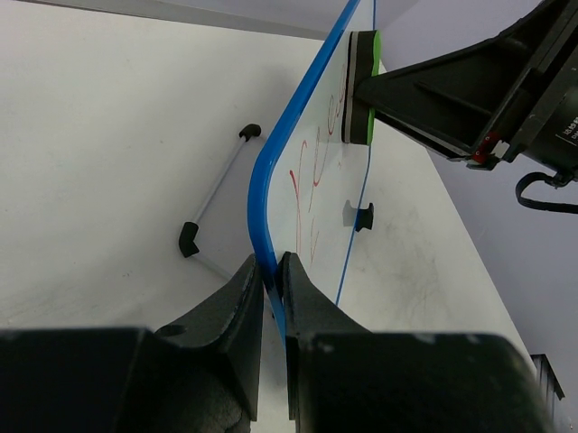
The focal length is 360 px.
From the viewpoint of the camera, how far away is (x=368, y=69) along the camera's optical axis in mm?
228

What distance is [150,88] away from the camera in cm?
28.1

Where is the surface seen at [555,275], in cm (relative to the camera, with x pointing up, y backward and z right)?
(-10.3, -65.3, 50.0)

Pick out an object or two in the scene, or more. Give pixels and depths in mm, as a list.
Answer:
- eraser (363, 56): 228 mm

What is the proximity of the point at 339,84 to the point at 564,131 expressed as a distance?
0.437ft

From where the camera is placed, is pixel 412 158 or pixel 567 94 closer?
pixel 567 94

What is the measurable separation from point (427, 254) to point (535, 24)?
0.379 meters

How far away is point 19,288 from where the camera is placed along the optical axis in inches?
7.19

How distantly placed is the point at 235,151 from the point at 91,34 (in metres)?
0.139

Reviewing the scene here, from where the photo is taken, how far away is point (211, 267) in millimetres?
266

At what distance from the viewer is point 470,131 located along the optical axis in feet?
0.678

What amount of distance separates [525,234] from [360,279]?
1.498 feet

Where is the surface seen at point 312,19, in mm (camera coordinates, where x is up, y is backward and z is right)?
(303, -530, 37)

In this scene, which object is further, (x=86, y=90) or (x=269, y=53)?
(x=269, y=53)

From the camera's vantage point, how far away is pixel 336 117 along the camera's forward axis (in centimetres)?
21.4

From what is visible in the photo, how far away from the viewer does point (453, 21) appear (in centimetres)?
62.4

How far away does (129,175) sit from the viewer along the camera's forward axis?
9.66 inches

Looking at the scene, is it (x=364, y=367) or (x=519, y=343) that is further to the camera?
(x=519, y=343)
